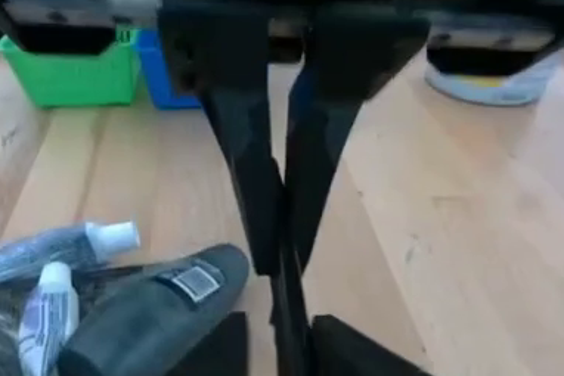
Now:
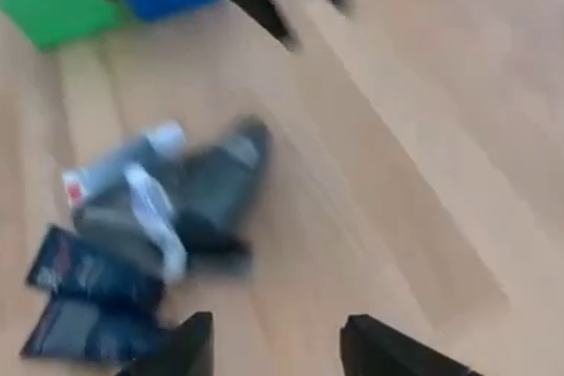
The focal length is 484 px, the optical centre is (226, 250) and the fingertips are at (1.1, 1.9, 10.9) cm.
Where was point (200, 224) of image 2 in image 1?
out of view
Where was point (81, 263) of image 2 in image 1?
out of view
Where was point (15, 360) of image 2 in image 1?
out of view
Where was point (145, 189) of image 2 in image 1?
[52, 300]
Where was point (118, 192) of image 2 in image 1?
[20, 292]
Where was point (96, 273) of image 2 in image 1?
out of view
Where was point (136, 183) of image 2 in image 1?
[46, 287]
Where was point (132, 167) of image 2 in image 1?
[55, 263]
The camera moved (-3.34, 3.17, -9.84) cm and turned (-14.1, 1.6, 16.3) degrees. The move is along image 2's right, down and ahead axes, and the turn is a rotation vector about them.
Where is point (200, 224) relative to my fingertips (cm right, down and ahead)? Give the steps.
Same point in image 1: out of view, so can't triangulate
Depth ≈ 28.9 cm
Right of the camera = (x - centre x) × depth / focal length = (200 - 226) × 28.9 / 484 = -1.6 cm
Down from the camera = (y - centre y) × depth / focal length = (224 - 250) × 28.9 / 484 = -1.6 cm
Offset = (right, down, depth) - fingertips = (-1.6, -1.6, 28.9) - (1.1, 1.9, 10.9) = (-2.7, -3.5, 18.0) cm
Is that point where the fingertips would close? no
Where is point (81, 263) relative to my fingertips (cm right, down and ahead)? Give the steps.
Same point in image 1: out of view, so can't triangulate
Depth ≈ 30.4 cm
Right of the camera = (x - centre x) × depth / focal length = (81 - 226) × 30.4 / 484 = -9.1 cm
Down from the camera = (y - centre y) × depth / focal length = (263 - 250) × 30.4 / 484 = 0.8 cm
Offset = (right, down, depth) - fingertips = (-9.1, 0.8, 30.4) - (1.1, 1.9, 10.9) = (-10.2, -1.1, 19.5) cm
Is that point where the fingertips would close? no
